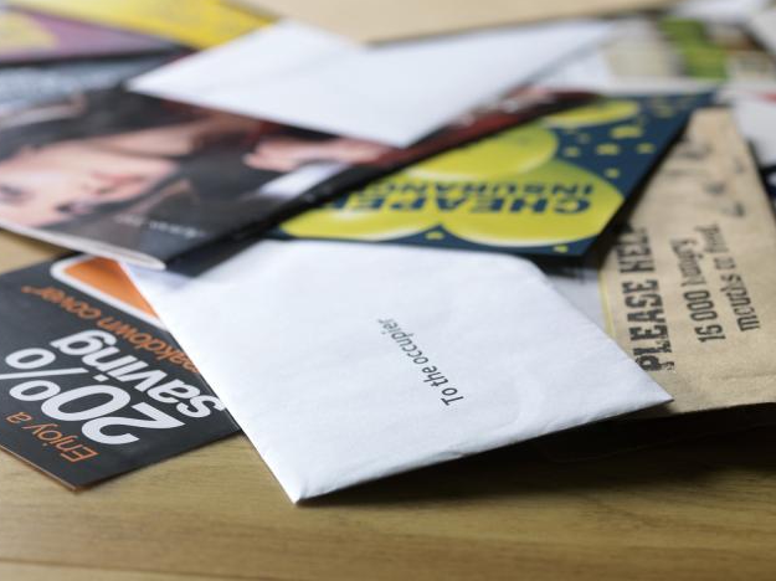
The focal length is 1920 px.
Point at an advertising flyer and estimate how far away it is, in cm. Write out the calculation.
Position in the image: (515, 185)
Edges: (277, 234), (705, 99)
Size in the image = √((705 − 277)² + (234 − 99)²) = 449 px
Real size ≈ 14.6 cm
Depth = focal length × real size ÷ size in the image = 1920 × 14.6 ÷ 449 = 62.4 cm
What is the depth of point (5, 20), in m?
0.77
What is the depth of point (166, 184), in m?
0.62
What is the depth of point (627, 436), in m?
0.52
